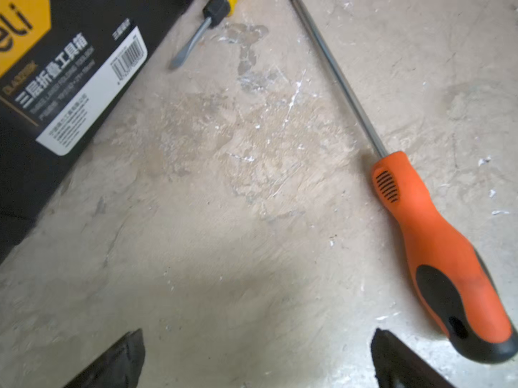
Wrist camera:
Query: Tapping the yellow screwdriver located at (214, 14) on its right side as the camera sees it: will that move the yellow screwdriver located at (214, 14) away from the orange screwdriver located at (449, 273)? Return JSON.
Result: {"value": "yes"}
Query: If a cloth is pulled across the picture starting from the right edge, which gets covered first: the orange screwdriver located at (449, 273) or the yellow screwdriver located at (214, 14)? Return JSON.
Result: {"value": "the orange screwdriver"}
